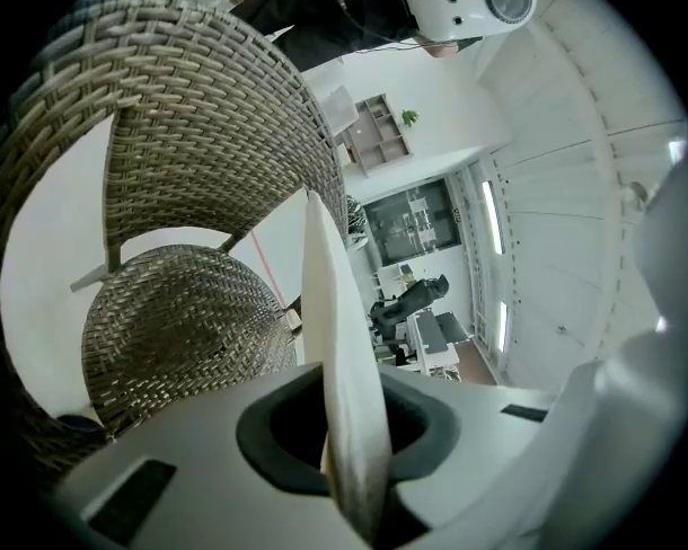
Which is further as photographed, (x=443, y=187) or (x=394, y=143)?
(x=443, y=187)

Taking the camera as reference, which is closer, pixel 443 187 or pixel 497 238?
pixel 497 238

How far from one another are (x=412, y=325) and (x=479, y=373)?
3.151 meters

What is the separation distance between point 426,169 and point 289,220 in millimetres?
2032

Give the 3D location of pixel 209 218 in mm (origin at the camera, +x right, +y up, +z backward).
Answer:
(-196, 83, -201)

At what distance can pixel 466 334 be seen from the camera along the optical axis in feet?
4.914

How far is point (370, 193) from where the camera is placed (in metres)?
2.569

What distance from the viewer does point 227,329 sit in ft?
0.819

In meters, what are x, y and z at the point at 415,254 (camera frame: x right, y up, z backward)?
(1.812, 0.526, -4.105)

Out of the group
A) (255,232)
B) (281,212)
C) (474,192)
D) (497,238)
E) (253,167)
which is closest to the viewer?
(253,167)

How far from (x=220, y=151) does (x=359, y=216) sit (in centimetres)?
218.2

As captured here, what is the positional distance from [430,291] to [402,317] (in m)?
0.347

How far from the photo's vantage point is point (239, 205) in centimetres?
21.7

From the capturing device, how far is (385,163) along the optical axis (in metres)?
1.544

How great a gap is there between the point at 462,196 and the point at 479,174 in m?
0.901

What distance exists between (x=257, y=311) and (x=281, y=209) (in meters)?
1.039

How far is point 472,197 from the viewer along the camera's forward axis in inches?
106.67

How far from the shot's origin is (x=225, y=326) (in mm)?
248

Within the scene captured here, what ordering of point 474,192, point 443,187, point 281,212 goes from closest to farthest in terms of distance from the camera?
point 281,212, point 474,192, point 443,187

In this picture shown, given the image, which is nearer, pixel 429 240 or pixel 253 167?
pixel 253 167

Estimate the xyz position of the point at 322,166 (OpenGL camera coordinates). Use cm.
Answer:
(-3.3, 16.6, -23.2)

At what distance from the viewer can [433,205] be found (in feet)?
11.869

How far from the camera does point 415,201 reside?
3663 mm
